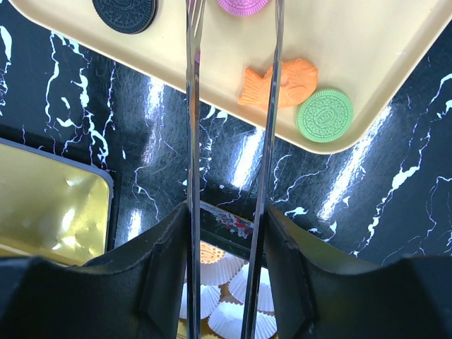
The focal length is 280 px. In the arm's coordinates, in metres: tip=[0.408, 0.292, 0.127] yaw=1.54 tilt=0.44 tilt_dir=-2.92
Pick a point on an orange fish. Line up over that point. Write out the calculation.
Orange fish: at (297, 82)
Going straight down, the gripper lands at: (241, 139)
Offset right in the image ≈ 0.042 m
Offset up in the image ≈ 0.052 m
Image right, in the arm's axes = (cos(yaw), sin(yaw)) = (cos(1.54), sin(1.54)) = (0.031, 1.000)
Image up, in the arm's axes = (-sin(yaw), cos(yaw)) = (-1.000, 0.031)
Move = offset right × image right + offset up × image up = 0.042 × (0.031, 1.000) + 0.052 × (-1.000, 0.031) = (-0.051, 0.044) m
Target = tip + move = (0.408, 0.292) + (-0.051, 0.044) = (0.357, 0.336) m
Length of the move = √((-0.051)² + 0.044²) = 0.067 m
Lined up already (within 0.02 m)? 0.067 ≥ 0.02, so no
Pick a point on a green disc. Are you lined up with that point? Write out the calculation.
Green disc: at (325, 115)
Going straight down, the gripper lands at: (241, 139)
Offset right in the image ≈ 0.068 m
Offset up in the image ≈ 0.026 m
Image right, in the arm's axes = (cos(yaw), sin(yaw)) = (cos(1.54), sin(1.54)) = (0.031, 1.000)
Image up, in the arm's axes = (-sin(yaw), cos(yaw)) = (-1.000, 0.031)
Move = offset right × image right + offset up × image up = 0.068 × (0.031, 1.000) + 0.026 × (-1.000, 0.031) = (-0.024, 0.069) m
Target = tip + move = (0.408, 0.292) + (-0.024, 0.069) = (0.384, 0.361) m
Length of the move = √((-0.024)² + 0.069²) = 0.073 m
Lined up (within 0.02 m)? 0.073 ≥ 0.02, so no
